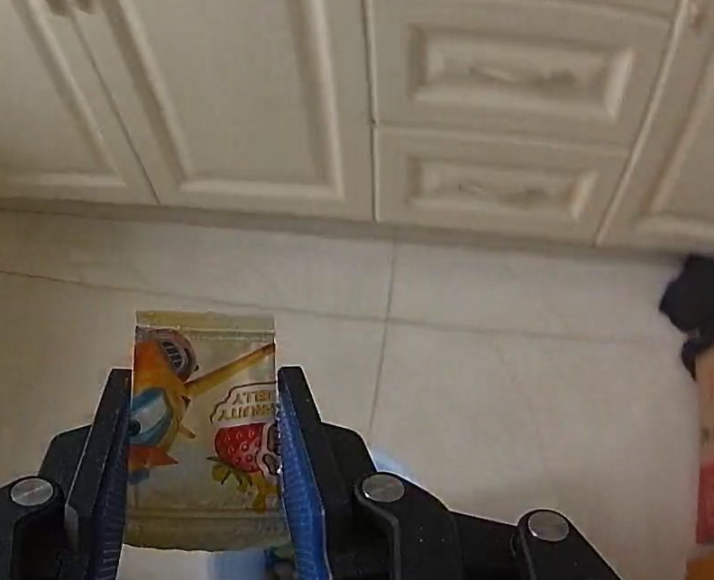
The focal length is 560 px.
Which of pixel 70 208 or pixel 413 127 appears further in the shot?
pixel 70 208

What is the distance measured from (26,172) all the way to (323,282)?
0.613 meters

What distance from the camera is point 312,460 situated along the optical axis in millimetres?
92

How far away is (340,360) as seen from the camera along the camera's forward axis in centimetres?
90.6

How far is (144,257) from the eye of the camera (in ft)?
3.306

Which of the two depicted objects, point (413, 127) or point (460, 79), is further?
point (413, 127)

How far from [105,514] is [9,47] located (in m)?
0.848

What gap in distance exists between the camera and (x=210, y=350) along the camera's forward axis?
0.117m

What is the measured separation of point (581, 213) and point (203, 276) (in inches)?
26.59

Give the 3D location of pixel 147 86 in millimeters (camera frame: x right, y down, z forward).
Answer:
(-294, -297, 724)

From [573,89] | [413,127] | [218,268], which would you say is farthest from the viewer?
[218,268]

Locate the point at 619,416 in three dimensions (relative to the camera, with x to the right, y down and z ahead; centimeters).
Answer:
(45.4, 21.3, 85.0)

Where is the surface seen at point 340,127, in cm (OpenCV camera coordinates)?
(-1.8, -22.9, 77.2)

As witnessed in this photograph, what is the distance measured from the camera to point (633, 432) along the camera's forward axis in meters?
0.835

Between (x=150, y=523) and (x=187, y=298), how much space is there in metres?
0.904

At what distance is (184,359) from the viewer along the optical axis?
0.375 feet

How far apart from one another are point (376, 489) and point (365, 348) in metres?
0.834

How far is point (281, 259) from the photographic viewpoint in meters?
1.005

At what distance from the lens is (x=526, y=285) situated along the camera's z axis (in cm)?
97.4

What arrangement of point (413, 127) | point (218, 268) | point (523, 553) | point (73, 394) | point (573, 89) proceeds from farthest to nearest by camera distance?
point (218, 268)
point (73, 394)
point (413, 127)
point (573, 89)
point (523, 553)

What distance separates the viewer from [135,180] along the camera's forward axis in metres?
0.922

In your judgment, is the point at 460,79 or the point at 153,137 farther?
the point at 153,137

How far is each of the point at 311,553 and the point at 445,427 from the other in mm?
802
